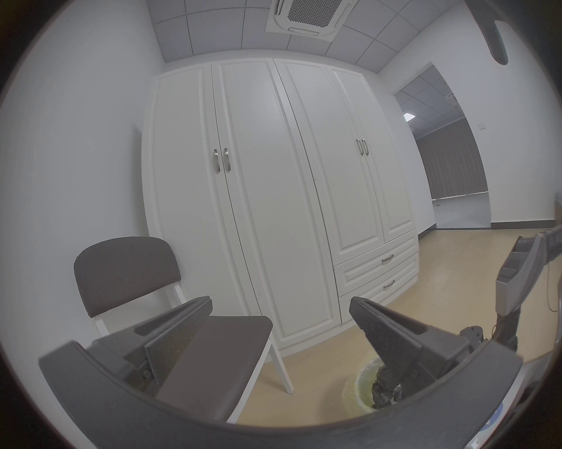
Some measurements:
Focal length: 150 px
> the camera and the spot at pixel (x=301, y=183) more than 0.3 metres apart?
yes
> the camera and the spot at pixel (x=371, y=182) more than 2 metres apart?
no
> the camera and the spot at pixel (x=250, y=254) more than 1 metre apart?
no
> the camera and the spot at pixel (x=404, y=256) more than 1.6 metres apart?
no
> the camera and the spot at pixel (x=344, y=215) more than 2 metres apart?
no
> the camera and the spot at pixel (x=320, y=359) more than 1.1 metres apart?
no
